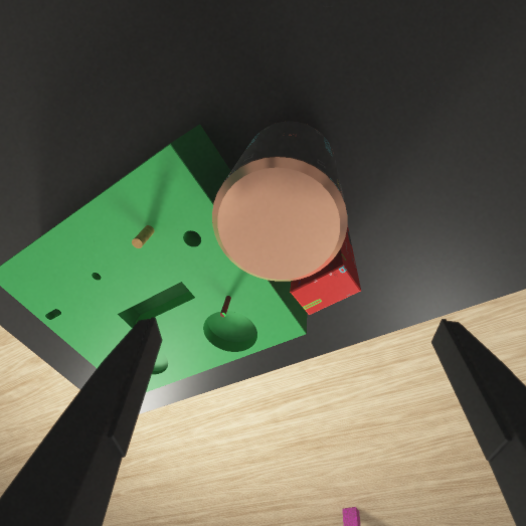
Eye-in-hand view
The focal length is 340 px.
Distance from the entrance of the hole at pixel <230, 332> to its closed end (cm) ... 1.2 centimetres
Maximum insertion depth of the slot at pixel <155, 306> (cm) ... 1.8 centimetres
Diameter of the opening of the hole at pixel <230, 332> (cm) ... 4.7 centimetres
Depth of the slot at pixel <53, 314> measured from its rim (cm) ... 0.7 centimetres
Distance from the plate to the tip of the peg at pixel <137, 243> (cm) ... 2.0 centimetres
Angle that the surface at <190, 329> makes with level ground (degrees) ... 0°
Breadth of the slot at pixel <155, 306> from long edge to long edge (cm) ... 1.8 centimetres
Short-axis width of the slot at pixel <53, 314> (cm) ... 0.7 centimetres
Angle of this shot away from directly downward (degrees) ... 32°
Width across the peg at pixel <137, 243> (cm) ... 0.7 centimetres
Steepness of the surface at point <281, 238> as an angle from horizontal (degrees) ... 0°
